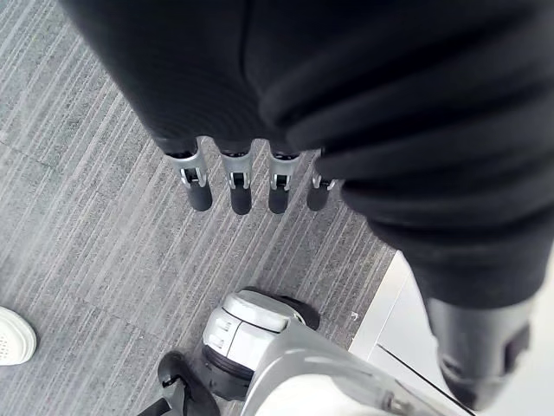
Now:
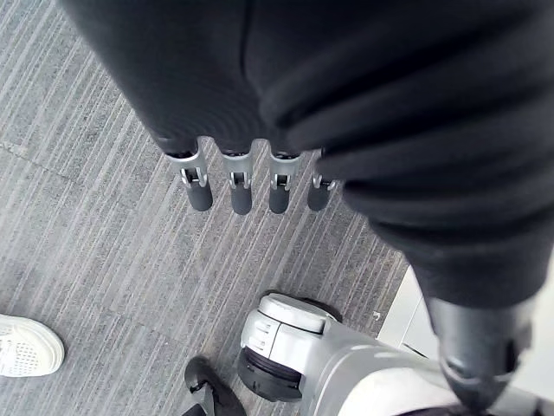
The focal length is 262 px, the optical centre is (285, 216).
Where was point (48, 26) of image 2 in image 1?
[34, 11]
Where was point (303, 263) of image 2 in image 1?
[284, 260]
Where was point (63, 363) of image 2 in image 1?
[35, 353]
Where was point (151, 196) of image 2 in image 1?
[131, 187]
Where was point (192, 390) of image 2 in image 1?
[164, 385]
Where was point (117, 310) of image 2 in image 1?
[92, 302]
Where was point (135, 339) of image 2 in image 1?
[109, 331]
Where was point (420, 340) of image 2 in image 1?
[393, 340]
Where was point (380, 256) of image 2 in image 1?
[360, 256]
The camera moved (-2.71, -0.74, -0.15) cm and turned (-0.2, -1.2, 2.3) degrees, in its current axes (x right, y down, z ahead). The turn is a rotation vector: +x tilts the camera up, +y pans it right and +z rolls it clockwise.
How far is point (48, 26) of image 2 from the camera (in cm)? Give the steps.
Same point in image 1: (34, 11)
Lens distortion: too large to triangulate
Depth by eye ≈ 54.4 cm
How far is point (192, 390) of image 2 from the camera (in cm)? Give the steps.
Same point in image 1: (164, 385)
Lens distortion: small
Corrected for the turn = (164, 385) rotated by (0.2, 1.2, -2.3) degrees = (178, 387)
Shift in x = 178 - 192 = -14 px
Pixels from centre = 178 - 285 = -107 px
Depth = (focal length * move right - pixels from centre * move ahead) / shift = (262 * (-2.71) - (-107) * (-0.15)) / (-14) = (-710.02 - 16.05) / (-14) = -726.07 / (-14) = 51.9 cm
